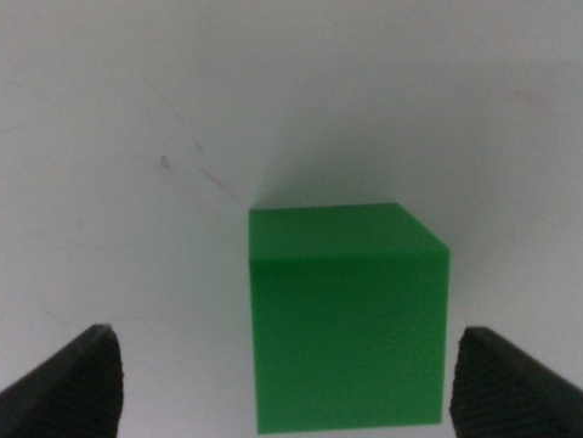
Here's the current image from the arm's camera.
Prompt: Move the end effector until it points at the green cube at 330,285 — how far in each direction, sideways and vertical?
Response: Right by 1.1 centimeters, up by 0.6 centimeters

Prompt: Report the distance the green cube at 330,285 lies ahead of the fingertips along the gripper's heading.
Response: 2.6 centimeters

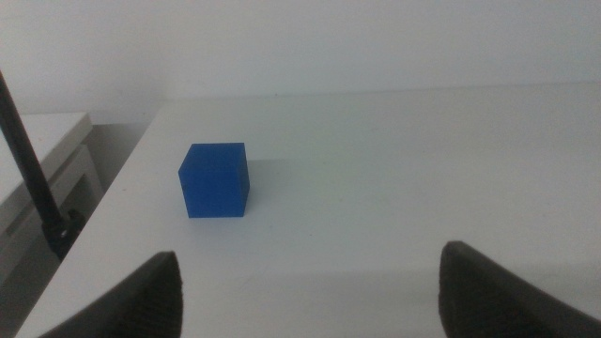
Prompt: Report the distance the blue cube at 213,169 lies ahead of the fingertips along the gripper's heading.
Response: 24.0 centimeters

